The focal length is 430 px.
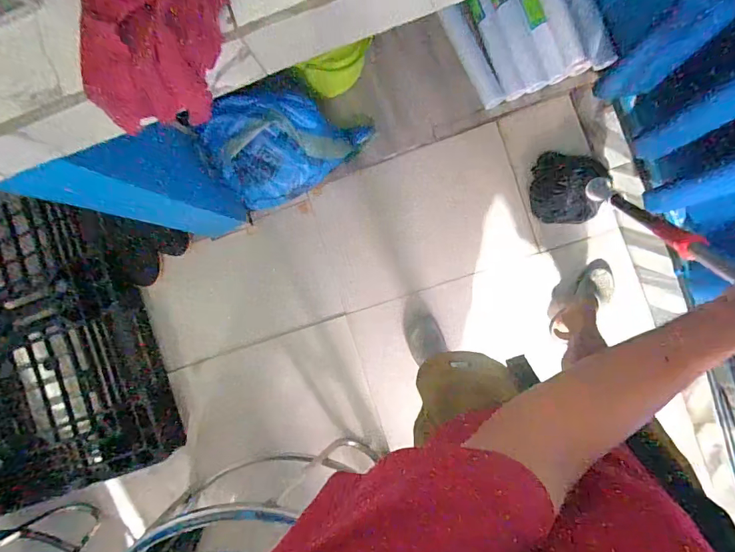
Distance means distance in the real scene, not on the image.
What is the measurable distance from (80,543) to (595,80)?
76.15 inches

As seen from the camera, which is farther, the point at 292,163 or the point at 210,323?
the point at 210,323

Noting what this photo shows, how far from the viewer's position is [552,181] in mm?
1257

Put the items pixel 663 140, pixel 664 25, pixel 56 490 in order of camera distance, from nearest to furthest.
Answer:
pixel 664 25, pixel 663 140, pixel 56 490

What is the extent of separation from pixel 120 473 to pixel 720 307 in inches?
57.73

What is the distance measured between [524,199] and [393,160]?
407mm

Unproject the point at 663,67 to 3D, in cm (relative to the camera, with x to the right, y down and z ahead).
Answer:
(71.5, -50.4, 104.2)

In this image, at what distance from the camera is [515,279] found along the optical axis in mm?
1261

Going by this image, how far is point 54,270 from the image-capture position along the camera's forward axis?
4.026 feet

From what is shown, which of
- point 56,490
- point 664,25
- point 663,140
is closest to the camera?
point 664,25

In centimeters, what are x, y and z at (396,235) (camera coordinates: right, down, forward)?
(9.1, -12.9, 135.7)

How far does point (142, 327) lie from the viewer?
130.0 cm

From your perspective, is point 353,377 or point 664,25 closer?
point 664,25

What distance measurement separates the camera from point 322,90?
1222mm

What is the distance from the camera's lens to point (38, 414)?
1196mm

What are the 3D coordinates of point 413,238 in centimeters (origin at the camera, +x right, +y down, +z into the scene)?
(14.5, -11.8, 135.0)

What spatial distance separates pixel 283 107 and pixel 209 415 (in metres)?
0.949

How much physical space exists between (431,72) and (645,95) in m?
0.569

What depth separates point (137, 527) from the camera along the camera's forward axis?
1251mm

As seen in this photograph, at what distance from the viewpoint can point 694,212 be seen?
42.63 inches

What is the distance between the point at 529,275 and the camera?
1.262 meters

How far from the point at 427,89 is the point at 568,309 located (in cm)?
75.4

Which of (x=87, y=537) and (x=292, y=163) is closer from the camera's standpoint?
(x=292, y=163)
